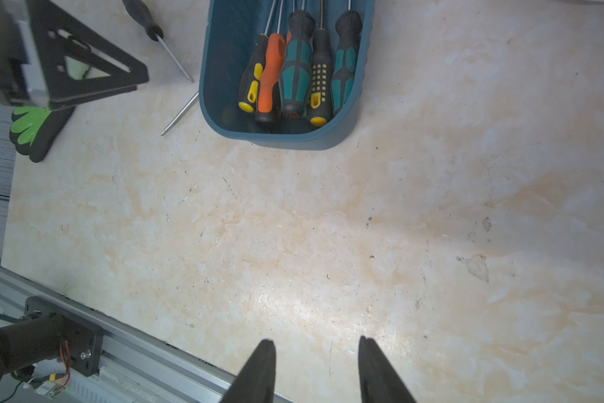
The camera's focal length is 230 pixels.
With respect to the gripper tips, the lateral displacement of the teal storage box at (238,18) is 0.09 m left.
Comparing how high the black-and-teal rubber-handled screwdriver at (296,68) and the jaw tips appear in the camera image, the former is higher.
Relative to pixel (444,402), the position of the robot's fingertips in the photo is higher.
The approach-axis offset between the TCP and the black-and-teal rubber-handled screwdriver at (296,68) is 0.18 m.
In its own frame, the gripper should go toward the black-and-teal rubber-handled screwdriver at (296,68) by 0.02 m left and 0.11 m up.
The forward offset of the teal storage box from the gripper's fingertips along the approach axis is 0.25 m.
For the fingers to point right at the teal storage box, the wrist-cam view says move up.
